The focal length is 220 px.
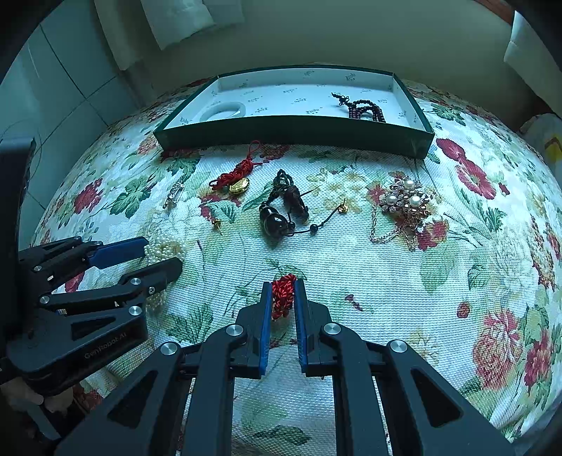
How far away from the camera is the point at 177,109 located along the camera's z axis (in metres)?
0.256

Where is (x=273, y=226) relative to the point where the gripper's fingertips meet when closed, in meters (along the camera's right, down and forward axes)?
(-0.008, -0.042, 0.021)

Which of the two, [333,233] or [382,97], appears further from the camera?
[382,97]

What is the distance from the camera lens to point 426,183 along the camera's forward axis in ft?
0.555

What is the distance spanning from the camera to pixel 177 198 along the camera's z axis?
0.197 m

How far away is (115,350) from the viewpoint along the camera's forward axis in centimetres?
6.4

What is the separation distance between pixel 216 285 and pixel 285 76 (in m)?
0.360

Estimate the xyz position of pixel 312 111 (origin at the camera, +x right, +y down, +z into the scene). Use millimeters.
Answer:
(38, -163, 248)

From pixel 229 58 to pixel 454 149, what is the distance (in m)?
0.621

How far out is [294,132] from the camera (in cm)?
20.0

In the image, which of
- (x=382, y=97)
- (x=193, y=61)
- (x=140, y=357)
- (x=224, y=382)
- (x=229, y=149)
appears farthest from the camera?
(x=193, y=61)

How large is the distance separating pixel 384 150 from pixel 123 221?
293 mm

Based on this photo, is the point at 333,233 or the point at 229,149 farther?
the point at 229,149

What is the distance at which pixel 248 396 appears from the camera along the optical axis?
0.103m

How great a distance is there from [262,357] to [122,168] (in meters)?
0.345

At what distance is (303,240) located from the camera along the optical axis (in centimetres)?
15.5

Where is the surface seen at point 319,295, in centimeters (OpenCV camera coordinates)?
(2.3, 3.9, 13.4)

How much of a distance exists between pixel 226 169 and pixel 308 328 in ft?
0.587

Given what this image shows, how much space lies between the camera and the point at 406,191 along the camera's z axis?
0.483ft

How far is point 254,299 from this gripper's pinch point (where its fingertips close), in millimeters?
23

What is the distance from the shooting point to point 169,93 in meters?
0.488

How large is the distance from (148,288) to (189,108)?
29.7 centimetres

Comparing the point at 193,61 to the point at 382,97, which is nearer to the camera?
the point at 382,97

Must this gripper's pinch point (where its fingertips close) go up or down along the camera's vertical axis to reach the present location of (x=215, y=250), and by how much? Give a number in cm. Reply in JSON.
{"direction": "up", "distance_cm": 2.5}

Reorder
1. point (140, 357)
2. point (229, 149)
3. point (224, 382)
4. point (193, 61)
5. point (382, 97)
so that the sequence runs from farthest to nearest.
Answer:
point (193, 61) > point (382, 97) > point (229, 149) > point (140, 357) > point (224, 382)

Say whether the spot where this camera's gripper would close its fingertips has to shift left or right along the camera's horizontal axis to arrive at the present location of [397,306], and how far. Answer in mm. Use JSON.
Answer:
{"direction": "right", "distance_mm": 73}

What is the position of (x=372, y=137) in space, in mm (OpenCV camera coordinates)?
(87, -95, 183)
